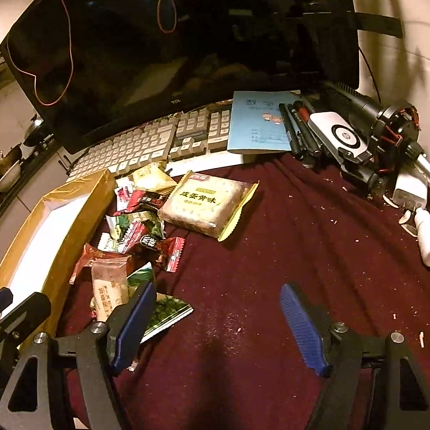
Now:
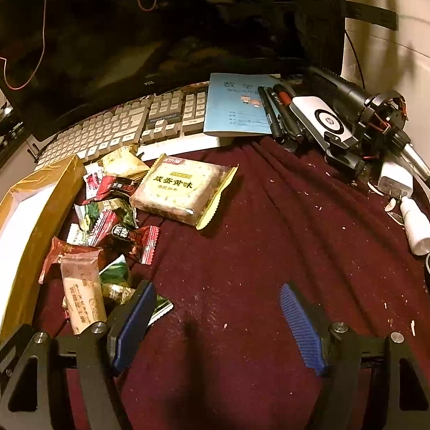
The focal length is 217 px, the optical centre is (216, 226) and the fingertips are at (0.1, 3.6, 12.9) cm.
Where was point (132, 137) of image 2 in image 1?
[161, 154]
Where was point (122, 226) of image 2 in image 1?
[150, 236]
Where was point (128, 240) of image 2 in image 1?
[155, 249]
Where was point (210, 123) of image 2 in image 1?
[233, 140]
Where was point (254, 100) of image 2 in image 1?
[275, 118]
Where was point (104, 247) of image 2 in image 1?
[133, 255]
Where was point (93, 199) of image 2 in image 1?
[124, 211]
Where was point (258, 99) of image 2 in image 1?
[279, 116]
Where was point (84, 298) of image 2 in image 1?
[111, 298]
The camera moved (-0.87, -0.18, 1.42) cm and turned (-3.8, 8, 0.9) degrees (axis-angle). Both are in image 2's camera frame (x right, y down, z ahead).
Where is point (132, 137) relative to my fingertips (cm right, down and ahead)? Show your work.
In image 1: (161, 154)
Lens distortion: too large to triangulate
Depth by eye ≈ 28.0 cm
Right of the camera ≈ -12.2 cm
Down from the camera ≈ -13.0 cm
Offset = (right, down, depth) − fingertips = (-12.2, -13.0, 28.0) − (0.1, 3.6, 12.9) = (-12.3, -16.6, 15.1) cm
Would closing now pinch that exact spot? no
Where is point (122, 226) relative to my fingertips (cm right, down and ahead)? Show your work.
In image 1: (150, 236)
Lens distortion: small
With the camera's turn undone = (150, 236) rotated by (3.8, -8, -0.9) degrees = (115, 223)
Parallax in x = 115 − 122 = -7 px, too small to triangulate
Depth by eye ≈ 17.2 cm
Right of the camera ≈ -8.0 cm
Down from the camera ≈ 0.0 cm
Offset = (right, down, depth) − fingertips = (-8.0, 0.0, 17.2) − (0.1, 3.6, 12.9) = (-8.1, -3.6, 4.3) cm
Would closing now pinch that exact spot? no
